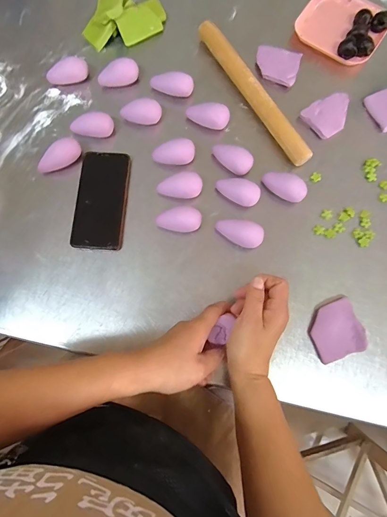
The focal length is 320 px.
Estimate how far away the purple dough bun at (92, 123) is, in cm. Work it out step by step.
Edge pixels: (71, 123), (114, 128)
True size across the view ≈ 6.9 cm
Apparent size = √((114 − 71)² + (128 − 123)²) = 43 px
Depth = focal length × true size / apparent size = 320 × 6.9 / 43 = 51.3 cm
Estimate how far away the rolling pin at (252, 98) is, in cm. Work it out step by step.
Edge pixels: (201, 23), (305, 162)
True size across the view ≈ 28.8 cm
Apparent size = √((305 − 201)² + (162 − 23)²) = 174 px
Depth = focal length × true size / apparent size = 320 × 28.8 / 174 = 53.0 cm
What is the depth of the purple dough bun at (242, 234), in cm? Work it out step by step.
Edge pixels: (215, 226), (263, 239)
True size across the view ≈ 7.4 cm
Apparent size = √((263 − 215)² + (239 − 226)²) = 50 px
Depth = focal length × true size / apparent size = 320 × 7.4 / 50 = 47.4 cm
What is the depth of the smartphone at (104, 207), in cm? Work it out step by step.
Edge pixels: (106, 152), (94, 249)
True size across the view ≈ 15.0 cm
Apparent size = √((106 − 94)² + (249 − 152)²) = 98 px
Depth = focal length × true size / apparent size = 320 × 15.0 / 98 = 49.0 cm
